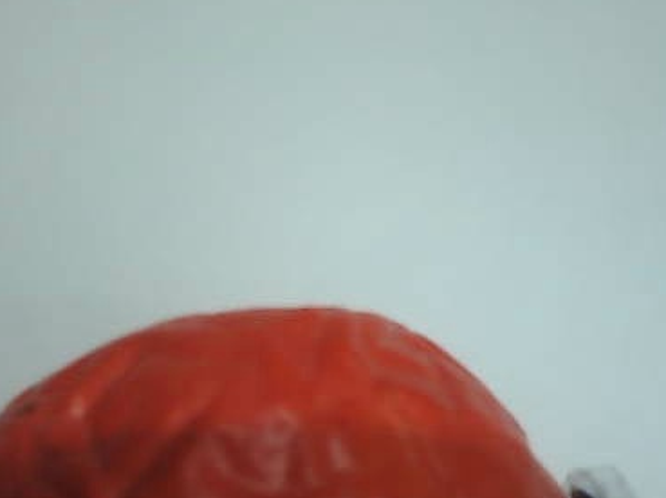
If I'm looking through this camera, how far away is the spot at (0, 65)? [m] Digits only.
0.208
Estimate depth: the spot at (46, 313). [m] Digits only.
0.169
i need the depth for the spot at (307, 71)
[m] Digits only.
0.198
I'd like the distance from the camera to the spot at (152, 255). [m] Digits only.
0.174
